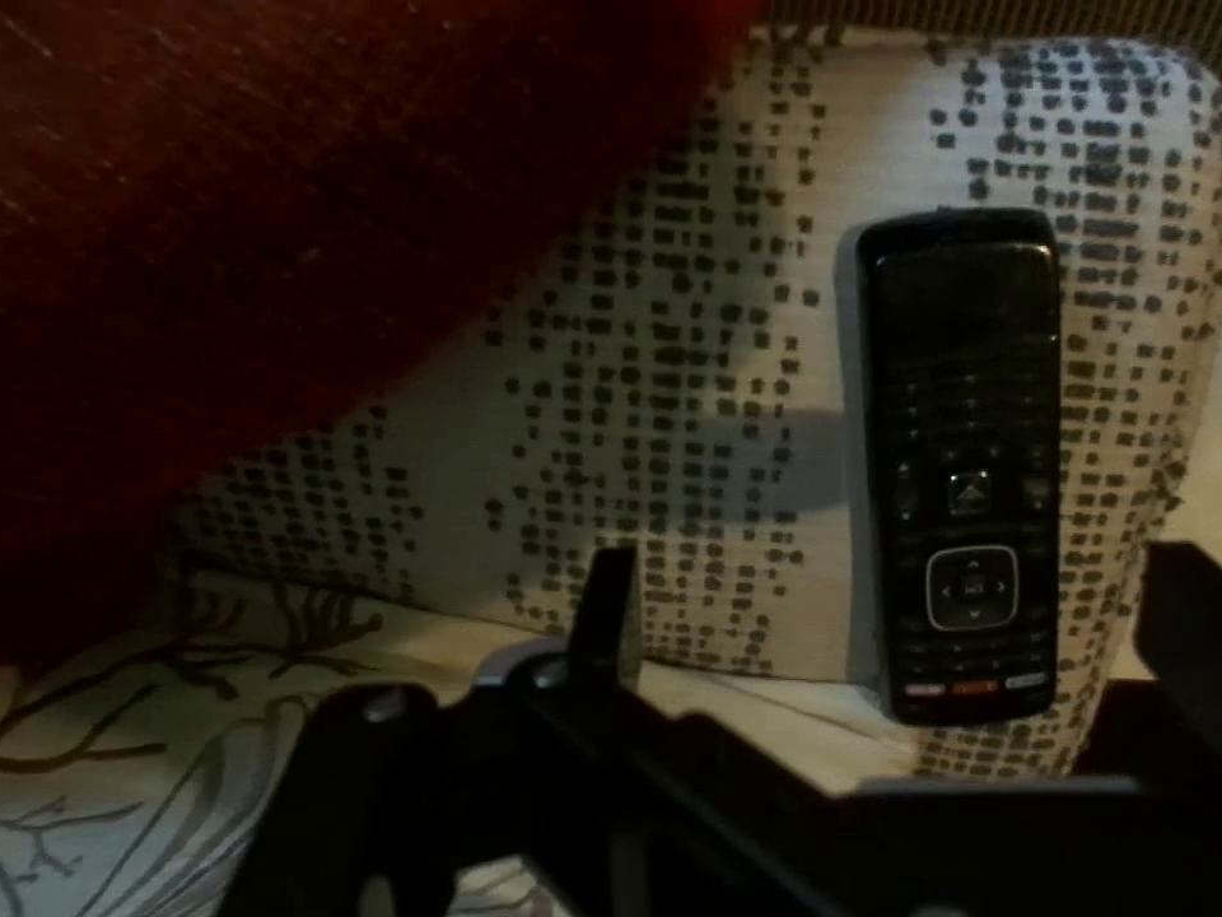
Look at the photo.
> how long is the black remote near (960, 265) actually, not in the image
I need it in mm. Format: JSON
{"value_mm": 153}
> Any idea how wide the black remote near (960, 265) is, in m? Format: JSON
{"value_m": 0.052}
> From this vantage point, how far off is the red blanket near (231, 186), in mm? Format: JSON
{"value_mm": 200}
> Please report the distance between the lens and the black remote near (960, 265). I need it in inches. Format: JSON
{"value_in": 9.7}
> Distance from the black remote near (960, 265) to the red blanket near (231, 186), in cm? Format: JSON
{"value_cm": 17.4}
